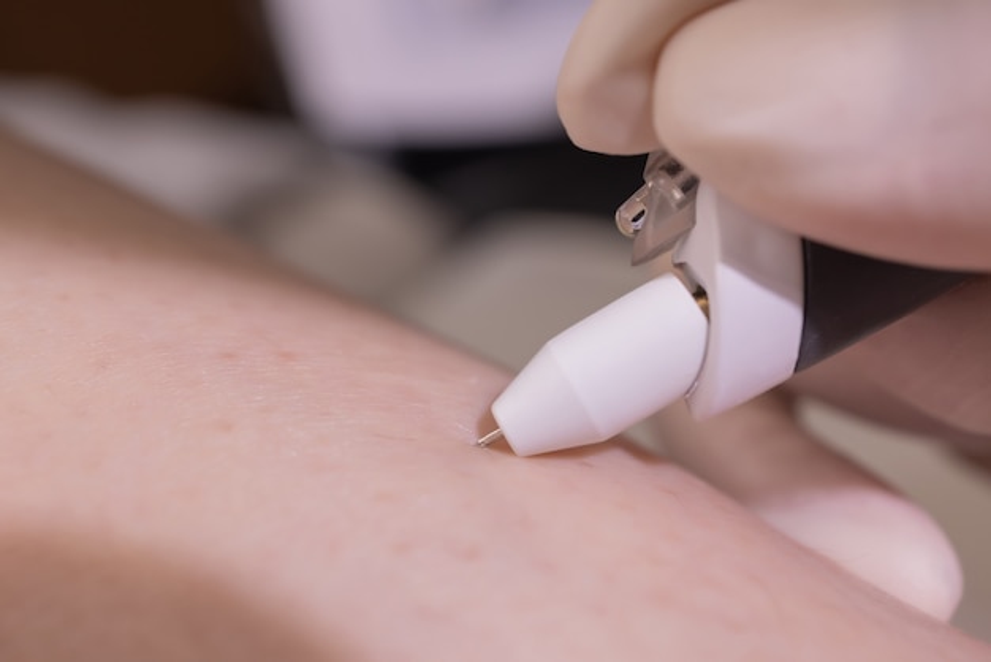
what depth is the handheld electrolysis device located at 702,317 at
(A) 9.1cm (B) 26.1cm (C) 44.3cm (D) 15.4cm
D
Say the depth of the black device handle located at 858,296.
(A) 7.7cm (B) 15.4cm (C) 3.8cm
B
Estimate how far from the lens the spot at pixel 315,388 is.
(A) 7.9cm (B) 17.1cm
B
